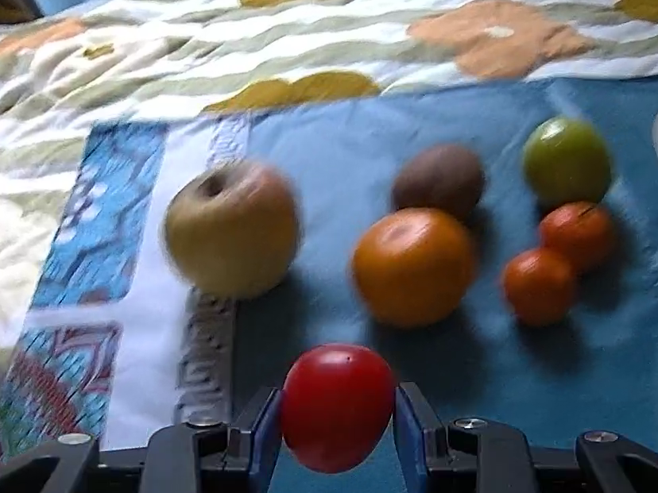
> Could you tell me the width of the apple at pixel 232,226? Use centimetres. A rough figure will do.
7 cm
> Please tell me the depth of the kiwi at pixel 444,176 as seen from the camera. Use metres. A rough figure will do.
0.33 m
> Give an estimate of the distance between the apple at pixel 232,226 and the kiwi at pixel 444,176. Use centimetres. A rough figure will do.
12 cm
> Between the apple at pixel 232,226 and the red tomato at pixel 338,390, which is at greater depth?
the apple
